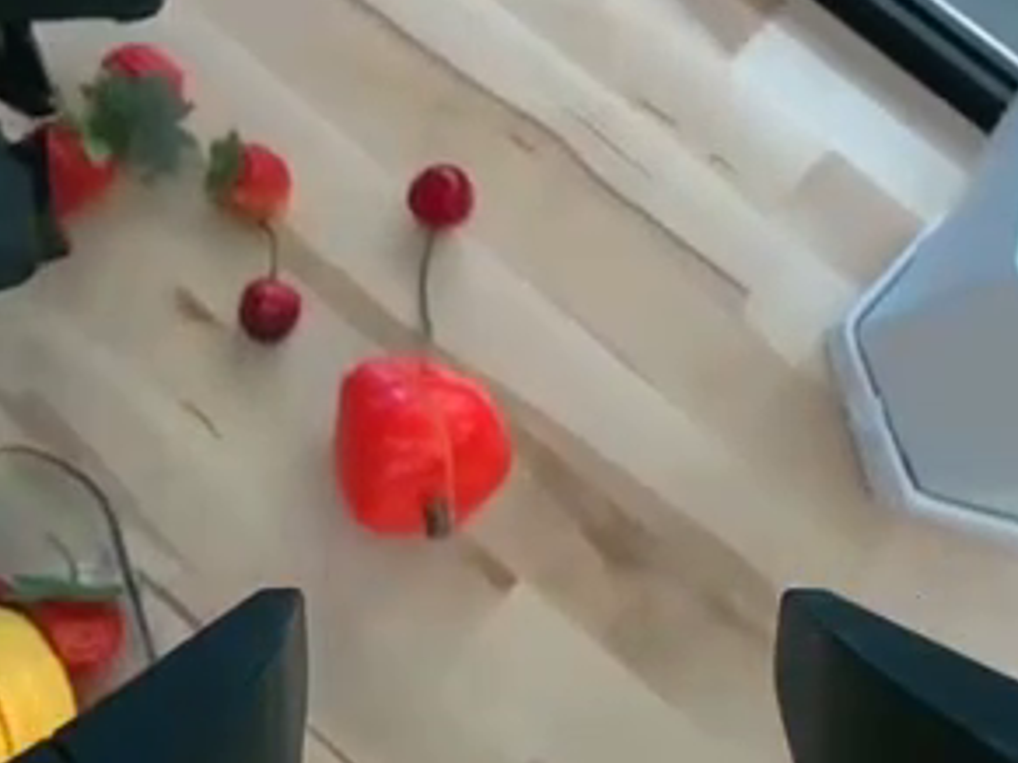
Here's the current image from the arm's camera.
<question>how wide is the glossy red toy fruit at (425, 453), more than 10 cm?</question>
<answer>Nope</answer>
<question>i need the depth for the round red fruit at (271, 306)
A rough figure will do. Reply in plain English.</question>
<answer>From where the picture was taken, the round red fruit at (271, 306) is about 40 cm away.</answer>
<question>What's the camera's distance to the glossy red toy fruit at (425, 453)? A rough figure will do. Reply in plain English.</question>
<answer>Along the camera's viewing axis, the glossy red toy fruit at (425, 453) is 37 cm out.</answer>
